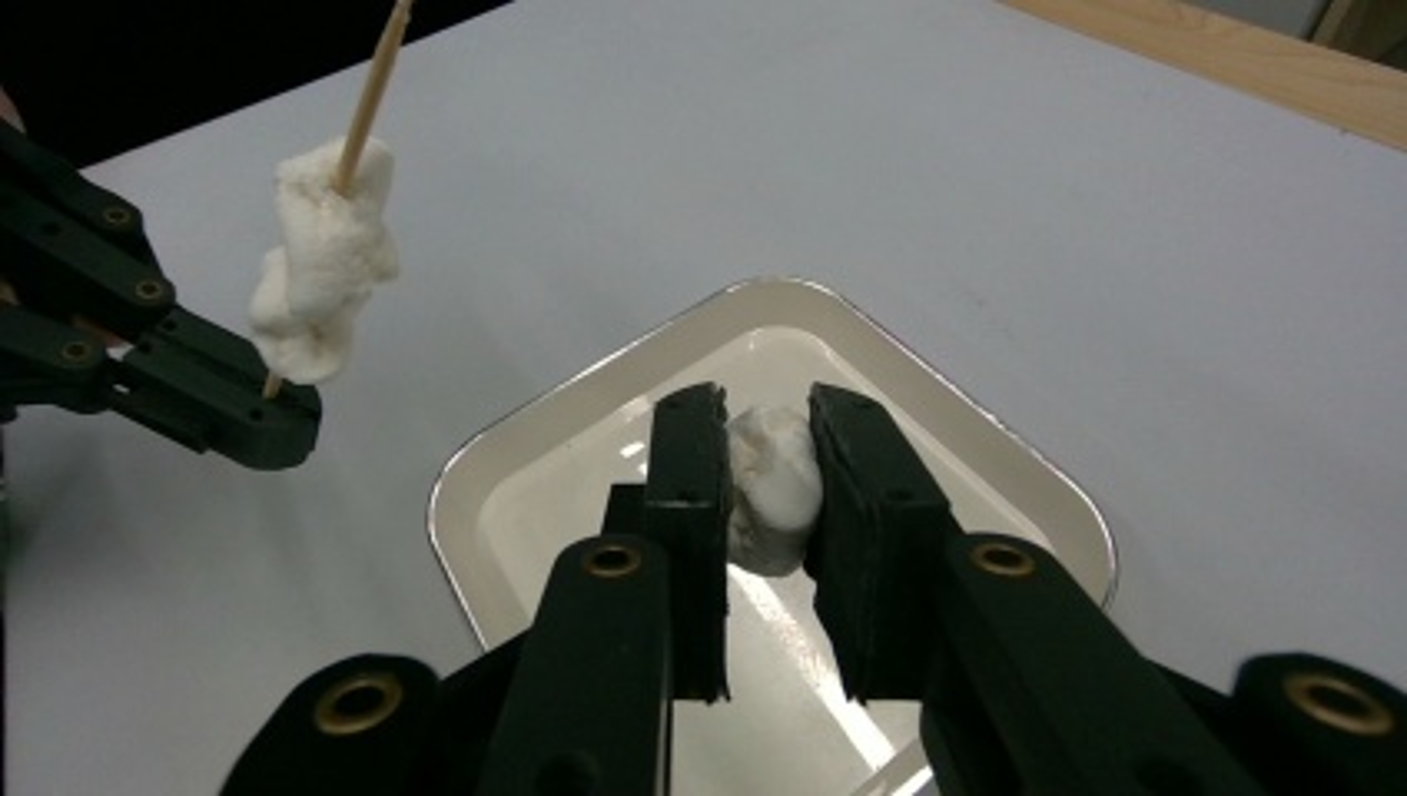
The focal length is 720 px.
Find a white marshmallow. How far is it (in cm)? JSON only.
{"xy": [768, 432], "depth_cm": 9.2}
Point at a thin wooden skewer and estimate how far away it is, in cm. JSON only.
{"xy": [350, 157], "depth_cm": 12.0}
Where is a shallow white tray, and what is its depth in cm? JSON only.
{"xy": [774, 336], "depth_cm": 25.8}
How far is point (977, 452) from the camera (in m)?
0.21
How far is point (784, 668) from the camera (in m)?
0.19
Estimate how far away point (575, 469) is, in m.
0.23
